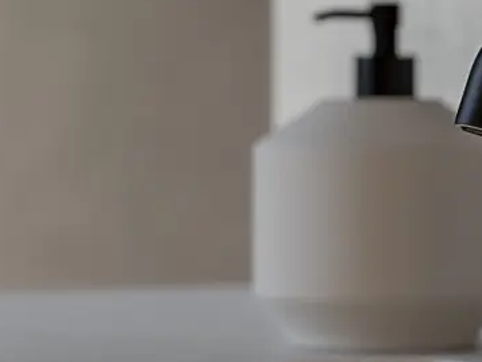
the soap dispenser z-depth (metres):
1.54
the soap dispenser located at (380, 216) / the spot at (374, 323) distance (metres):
0.04
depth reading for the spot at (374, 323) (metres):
1.54
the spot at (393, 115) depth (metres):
1.56
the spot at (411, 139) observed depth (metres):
1.55
